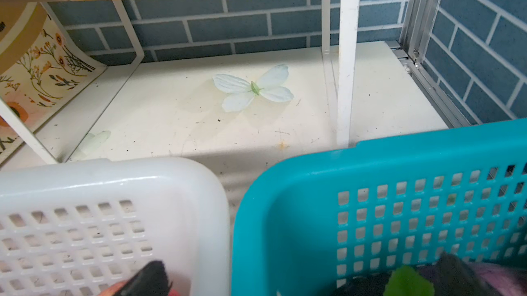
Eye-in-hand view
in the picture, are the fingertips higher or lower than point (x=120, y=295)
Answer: The fingertips are higher in the picture.
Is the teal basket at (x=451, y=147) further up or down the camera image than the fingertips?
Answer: In the camera image, the teal basket at (x=451, y=147) appears further up.
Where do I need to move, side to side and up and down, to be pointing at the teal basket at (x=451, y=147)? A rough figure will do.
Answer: 8 centimetres to the right, then 1 centimetre up.
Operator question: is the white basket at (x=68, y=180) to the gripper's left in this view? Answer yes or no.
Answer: Yes.
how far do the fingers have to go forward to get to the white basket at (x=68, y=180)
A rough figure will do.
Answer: 5 centimetres.
